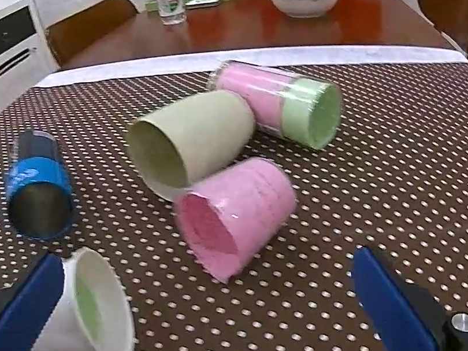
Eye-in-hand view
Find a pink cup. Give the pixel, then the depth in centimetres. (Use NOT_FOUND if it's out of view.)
(236, 215), 22.0 cm

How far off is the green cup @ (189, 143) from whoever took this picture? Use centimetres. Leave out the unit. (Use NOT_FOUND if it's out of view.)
28.0

